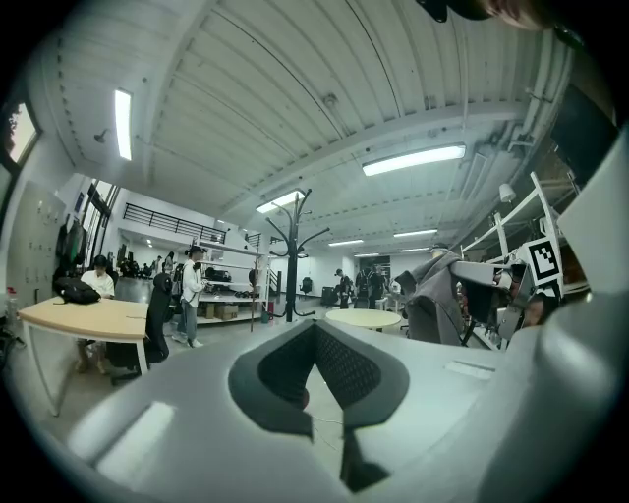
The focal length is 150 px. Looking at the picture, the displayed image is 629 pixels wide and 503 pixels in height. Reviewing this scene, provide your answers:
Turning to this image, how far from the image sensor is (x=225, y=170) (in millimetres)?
2100

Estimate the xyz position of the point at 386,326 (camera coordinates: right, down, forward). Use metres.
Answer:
(0.793, 0.834, 1.398)

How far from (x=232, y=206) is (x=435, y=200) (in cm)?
443.0

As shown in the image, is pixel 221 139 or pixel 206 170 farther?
pixel 206 170

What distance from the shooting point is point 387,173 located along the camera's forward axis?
210.5cm

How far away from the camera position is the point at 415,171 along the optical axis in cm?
194.9

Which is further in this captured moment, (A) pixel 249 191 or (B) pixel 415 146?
(A) pixel 249 191

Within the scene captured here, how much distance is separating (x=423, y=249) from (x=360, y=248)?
2.391m

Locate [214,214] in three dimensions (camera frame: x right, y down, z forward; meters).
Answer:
(-2.538, -0.904, 3.367)

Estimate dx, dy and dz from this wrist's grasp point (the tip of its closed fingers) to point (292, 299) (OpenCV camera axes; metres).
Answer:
(-0.119, 0.213, 0.657)

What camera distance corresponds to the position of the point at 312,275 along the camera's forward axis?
5.837 meters

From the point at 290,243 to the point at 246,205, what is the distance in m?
3.083

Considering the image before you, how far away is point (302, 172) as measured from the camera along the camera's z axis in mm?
1981

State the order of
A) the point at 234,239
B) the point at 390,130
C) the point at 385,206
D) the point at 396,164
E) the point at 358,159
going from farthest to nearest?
the point at 234,239
the point at 385,206
the point at 358,159
the point at 396,164
the point at 390,130

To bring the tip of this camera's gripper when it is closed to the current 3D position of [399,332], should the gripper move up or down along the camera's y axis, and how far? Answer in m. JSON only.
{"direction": "down", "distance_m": 1.858}

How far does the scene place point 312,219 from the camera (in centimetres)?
410.1

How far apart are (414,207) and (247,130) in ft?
11.845

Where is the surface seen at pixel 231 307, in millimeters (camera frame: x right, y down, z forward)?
(-1846, 1302, 2983)

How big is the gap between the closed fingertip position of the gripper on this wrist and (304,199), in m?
0.769

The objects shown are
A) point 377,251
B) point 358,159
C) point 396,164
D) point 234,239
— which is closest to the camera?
point 396,164

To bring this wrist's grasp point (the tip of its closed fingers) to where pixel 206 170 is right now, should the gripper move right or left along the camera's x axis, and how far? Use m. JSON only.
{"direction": "left", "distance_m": 1.780}

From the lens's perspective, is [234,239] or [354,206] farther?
[234,239]

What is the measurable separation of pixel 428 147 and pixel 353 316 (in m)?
2.176

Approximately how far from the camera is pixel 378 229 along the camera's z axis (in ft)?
14.999

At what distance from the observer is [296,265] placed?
81.1 cm

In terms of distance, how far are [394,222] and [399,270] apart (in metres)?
2.204

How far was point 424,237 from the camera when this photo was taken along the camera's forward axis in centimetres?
458.2
